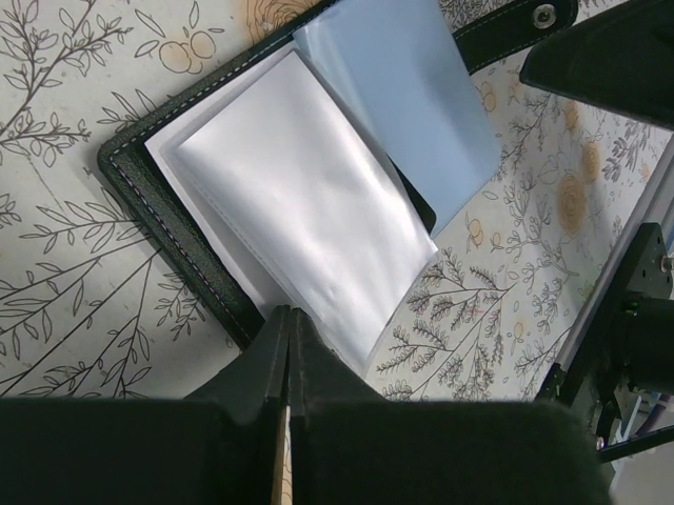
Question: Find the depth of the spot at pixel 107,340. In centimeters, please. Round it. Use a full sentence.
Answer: Along the camera's viewing axis, the spot at pixel 107,340 is 12 centimeters out.

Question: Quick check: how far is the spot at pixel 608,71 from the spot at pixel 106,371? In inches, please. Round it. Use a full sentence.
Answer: The segment joining the spot at pixel 608,71 and the spot at pixel 106,371 has a length of 7 inches.

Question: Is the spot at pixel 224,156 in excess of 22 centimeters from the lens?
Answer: no

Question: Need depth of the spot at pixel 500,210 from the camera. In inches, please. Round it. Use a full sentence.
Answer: In this image, the depth of the spot at pixel 500,210 is roughly 10 inches.

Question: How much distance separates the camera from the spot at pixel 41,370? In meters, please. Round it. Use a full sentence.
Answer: Measured from the camera, the spot at pixel 41,370 is 0.11 meters away.

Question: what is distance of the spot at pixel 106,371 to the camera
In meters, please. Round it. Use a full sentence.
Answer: The z-distance from the camera to the spot at pixel 106,371 is 0.12 meters.

